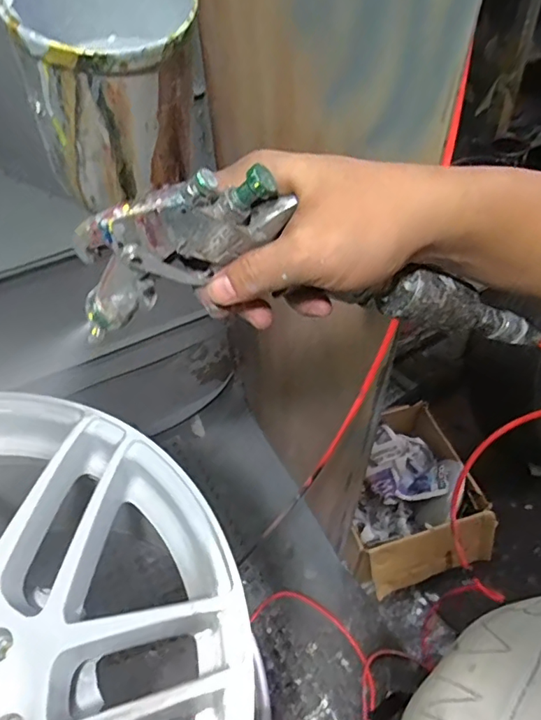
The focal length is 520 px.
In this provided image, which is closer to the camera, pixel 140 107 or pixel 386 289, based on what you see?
pixel 140 107

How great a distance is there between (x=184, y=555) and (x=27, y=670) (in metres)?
0.160

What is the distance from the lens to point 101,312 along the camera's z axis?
310 mm

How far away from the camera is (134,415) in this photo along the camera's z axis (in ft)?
5.381

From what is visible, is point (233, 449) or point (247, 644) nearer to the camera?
point (247, 644)

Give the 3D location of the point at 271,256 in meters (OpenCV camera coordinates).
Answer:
(0.000, -0.049, 0.257)

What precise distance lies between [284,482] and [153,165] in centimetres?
153.5

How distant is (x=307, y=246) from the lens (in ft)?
0.819

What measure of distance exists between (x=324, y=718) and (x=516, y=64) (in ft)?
5.506

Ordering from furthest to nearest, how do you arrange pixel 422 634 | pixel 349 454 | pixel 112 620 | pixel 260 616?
pixel 260 616 → pixel 422 634 → pixel 349 454 → pixel 112 620

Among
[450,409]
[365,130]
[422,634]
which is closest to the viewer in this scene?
[365,130]

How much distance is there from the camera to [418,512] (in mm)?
1295

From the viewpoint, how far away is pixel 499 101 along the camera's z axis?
1.513m

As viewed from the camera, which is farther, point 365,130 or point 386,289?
point 365,130

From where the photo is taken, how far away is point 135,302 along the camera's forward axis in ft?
1.002

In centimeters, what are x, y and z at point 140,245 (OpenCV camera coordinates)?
(-6.6, -5.7, 26.7)

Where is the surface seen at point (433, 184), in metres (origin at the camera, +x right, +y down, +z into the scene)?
(0.079, -0.084, 0.258)

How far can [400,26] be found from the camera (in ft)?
1.753

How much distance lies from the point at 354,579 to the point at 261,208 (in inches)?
50.57

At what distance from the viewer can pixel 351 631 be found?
4.275 ft

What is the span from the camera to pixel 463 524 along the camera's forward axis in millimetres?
1180

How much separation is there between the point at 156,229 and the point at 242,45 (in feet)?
2.327

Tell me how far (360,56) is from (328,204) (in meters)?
0.451
